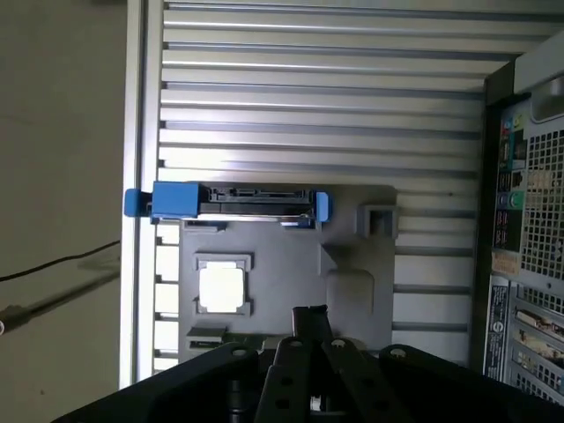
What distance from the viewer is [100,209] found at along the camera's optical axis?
1.25 meters

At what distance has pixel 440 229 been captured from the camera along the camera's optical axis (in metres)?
0.37

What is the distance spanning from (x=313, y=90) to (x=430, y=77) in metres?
0.12

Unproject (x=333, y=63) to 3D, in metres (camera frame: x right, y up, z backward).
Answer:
(0.055, 0.161, -0.365)

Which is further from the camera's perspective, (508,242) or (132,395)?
(508,242)

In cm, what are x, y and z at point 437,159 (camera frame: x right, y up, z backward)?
(16.5, 6.0, -36.8)

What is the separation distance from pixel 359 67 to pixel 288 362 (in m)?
0.34

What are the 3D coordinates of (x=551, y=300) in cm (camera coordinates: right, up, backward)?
(21.7, -6.8, -27.7)

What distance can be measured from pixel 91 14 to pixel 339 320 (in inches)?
58.09

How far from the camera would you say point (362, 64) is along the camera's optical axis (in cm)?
36.5

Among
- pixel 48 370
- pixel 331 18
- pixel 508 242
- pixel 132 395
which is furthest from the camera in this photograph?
pixel 48 370

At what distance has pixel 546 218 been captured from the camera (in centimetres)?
27.9

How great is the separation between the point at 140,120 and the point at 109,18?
1149 mm

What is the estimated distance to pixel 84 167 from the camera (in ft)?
4.12

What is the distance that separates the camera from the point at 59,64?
1.26 metres

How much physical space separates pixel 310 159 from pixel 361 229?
0.09 metres

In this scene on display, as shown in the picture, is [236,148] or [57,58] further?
[57,58]

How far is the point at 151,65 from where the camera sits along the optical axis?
372 mm

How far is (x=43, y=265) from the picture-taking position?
4.140 ft

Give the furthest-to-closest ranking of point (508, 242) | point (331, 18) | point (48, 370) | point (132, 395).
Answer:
1. point (48, 370)
2. point (331, 18)
3. point (508, 242)
4. point (132, 395)

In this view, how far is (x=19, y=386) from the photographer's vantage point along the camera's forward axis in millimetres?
1252

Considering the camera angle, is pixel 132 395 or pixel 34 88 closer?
pixel 132 395

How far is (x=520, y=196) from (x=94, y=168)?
1303mm
